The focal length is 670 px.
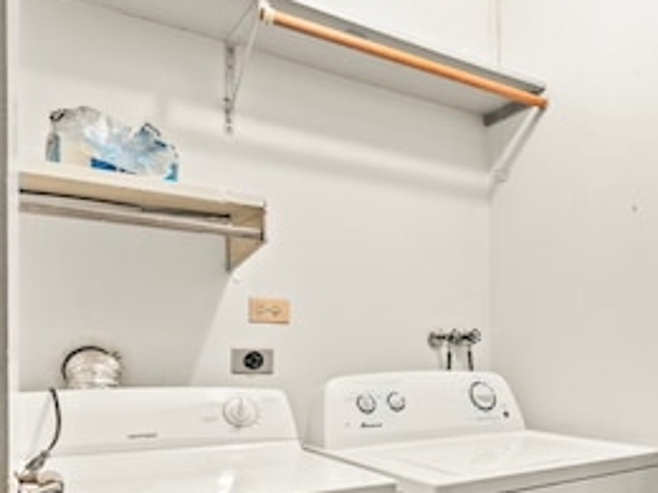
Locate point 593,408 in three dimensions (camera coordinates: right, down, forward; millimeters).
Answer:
(840, 513, 1982)

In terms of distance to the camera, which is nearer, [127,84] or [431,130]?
[127,84]

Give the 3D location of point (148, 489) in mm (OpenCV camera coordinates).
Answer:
(-336, 477, 1366)

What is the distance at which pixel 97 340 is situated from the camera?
193cm

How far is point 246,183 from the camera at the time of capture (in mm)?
2156

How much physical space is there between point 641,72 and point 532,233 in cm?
64

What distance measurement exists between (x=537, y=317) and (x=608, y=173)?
1.79ft

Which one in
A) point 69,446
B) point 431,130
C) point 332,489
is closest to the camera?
point 332,489

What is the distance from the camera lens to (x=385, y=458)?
1688mm

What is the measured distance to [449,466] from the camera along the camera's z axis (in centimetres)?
152

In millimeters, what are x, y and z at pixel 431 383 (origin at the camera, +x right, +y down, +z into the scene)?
(328, 434, 2079)

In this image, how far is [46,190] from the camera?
1771mm

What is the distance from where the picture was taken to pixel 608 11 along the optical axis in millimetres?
2136

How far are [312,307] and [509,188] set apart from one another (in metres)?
0.88

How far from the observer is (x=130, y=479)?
4.92 ft

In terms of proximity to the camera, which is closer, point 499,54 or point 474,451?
point 474,451

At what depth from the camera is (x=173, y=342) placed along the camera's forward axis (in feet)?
6.56

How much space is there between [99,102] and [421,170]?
1.01m

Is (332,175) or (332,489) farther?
(332,175)

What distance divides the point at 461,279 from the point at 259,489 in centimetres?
135

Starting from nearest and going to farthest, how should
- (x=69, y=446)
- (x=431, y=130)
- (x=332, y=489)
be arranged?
(x=332, y=489)
(x=69, y=446)
(x=431, y=130)

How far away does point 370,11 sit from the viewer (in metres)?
2.43

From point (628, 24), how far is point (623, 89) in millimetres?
203
